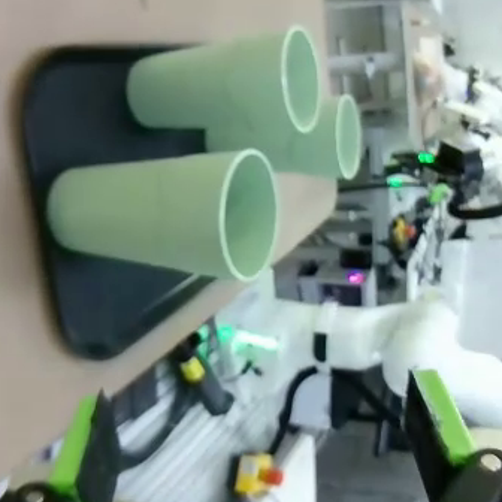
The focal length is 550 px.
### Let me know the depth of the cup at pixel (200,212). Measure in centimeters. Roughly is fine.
around 33 centimeters

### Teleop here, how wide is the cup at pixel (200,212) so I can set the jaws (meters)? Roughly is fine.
around 0.07 meters

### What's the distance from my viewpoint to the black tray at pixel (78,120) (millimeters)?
around 431 millimeters

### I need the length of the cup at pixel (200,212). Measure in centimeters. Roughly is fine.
around 17 centimeters

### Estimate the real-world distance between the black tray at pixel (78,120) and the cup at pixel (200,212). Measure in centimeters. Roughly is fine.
around 16 centimeters

